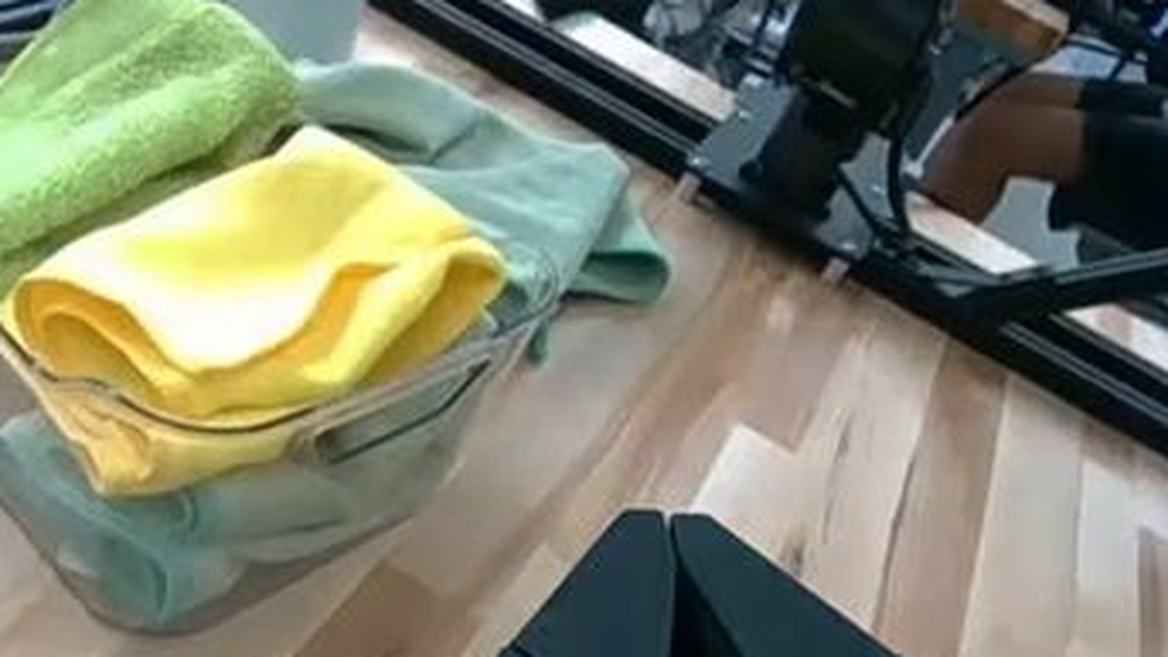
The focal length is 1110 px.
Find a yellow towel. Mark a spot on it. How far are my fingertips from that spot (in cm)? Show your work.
Where the fingertips would meet: pixel (685, 570), depth ≈ 11.0 cm
Yellow towel: pixel (253, 301), depth ≈ 34.2 cm
Ahead = object depth − fingertip depth = 34.2 − 11.0 = 23.2 cm
Right of the fingertips ≈ -11.2 cm
Down from the fingertips ≈ -4.3 cm
Distance = √(ahead² + right² + down²) = √(23.2² + (-11.2)² + (-4.3)²) = 26.1 cm
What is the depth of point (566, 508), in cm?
46.6
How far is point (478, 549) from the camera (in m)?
0.432
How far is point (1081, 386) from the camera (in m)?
0.699
